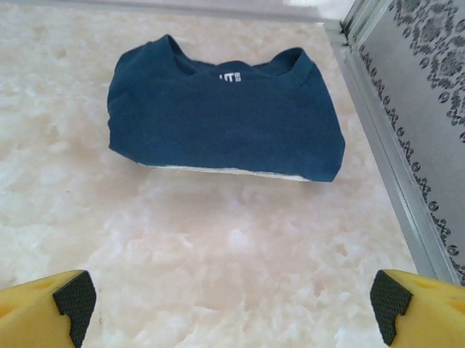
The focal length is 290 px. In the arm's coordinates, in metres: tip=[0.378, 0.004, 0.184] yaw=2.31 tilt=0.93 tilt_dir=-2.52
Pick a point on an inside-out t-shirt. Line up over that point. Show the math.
Inside-out t-shirt: pixel (225, 116)
Spot straight below the gripper: (201, 307)
Offset right in the picture: about 0.012 m
Offset up in the picture: about 0.166 m
Picture right, in the arm's axes = (cos(yaw), sin(yaw)) = (cos(2.31), sin(2.31)) = (-0.674, 0.739)
Picture up, in the arm's axes = (-sin(yaw), cos(yaw)) = (-0.739, -0.674)
Move = offset right * picture right + offset up * picture up = 0.012 * (-0.674, 0.739) + 0.166 * (-0.739, -0.674) = (-0.131, -0.103) m
Target = tip + move = (0.378, 0.004) + (-0.131, -0.103) = (0.247, -0.099) m
Distance to move = sqrt((-0.131)^2 + (-0.103)^2) = 0.167 m
Lined up before moving (within 0.02 m)? 0.167 >= 0.02, so no
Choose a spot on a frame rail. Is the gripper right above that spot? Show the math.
Frame rail: pixel (378, 144)
Spot straight below the gripper: (201, 307)
Offset right in the picture: about 0.224 m
Offset up in the picture: about 0.197 m
Picture right, in the arm's axes = (cos(yaw), sin(yaw)) = (cos(2.31), sin(2.31)) = (-0.674, 0.739)
Picture up, in the arm's axes = (-sin(yaw), cos(yaw)) = (-0.739, -0.674)
Move = offset right * picture right + offset up * picture up = 0.224 * (-0.674, 0.739) + 0.197 * (-0.739, -0.674) = (-0.297, 0.033) m
Target = tip + move = (0.378, 0.004) + (-0.297, 0.033) = (0.081, 0.037) m
Distance to move = sqrt((-0.297)^2 + 0.033^2) = 0.299 m
Lined up (within 0.02 m)? 0.299 >= 0.02, so no
